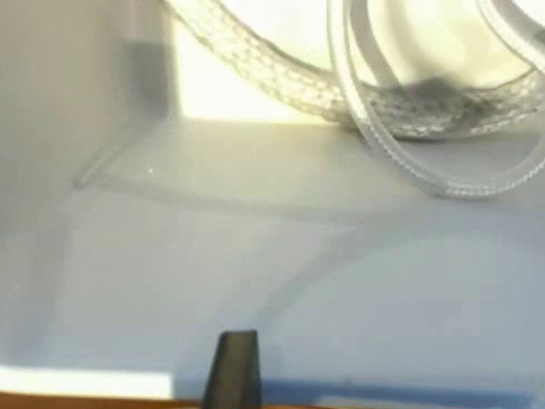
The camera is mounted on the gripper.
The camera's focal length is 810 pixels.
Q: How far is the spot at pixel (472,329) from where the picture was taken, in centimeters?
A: 18.4 cm
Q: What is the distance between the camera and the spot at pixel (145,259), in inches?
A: 8.5 in
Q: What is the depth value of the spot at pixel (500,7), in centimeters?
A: 28.1 cm
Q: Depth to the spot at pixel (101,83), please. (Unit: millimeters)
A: 269 mm
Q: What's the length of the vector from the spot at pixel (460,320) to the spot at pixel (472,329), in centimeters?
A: 0.5 cm
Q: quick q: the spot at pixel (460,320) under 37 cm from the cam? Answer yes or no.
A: yes
